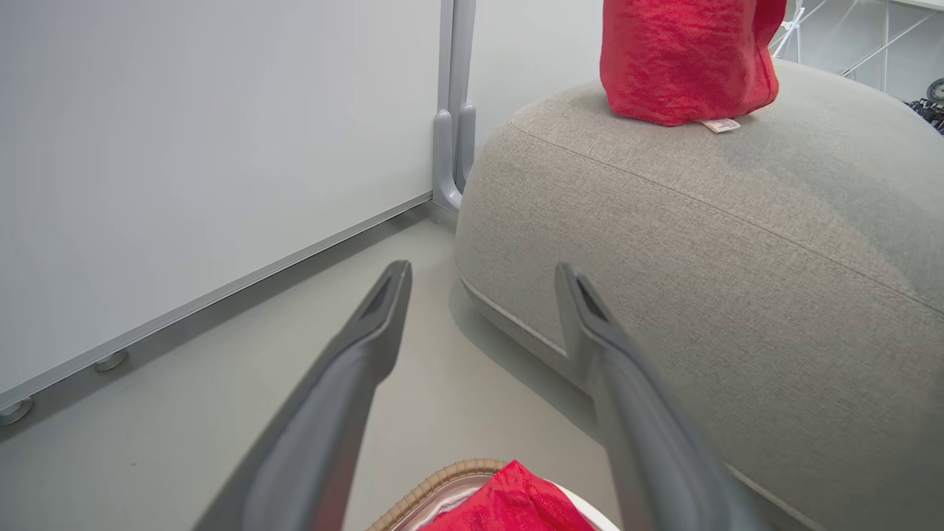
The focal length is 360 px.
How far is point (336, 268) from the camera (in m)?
0.638
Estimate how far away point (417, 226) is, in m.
0.763
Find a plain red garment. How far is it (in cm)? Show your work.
Position in the image: (686, 58)
Endpoints: (599, 63), (772, 63)
Apparent span = 772 - 599 = 173 px
Physical span ≈ 15.7 cm
Depth = focal length × physical span / apparent span = 360 × 15.7 / 173 = 32.7 cm
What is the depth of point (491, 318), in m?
0.491
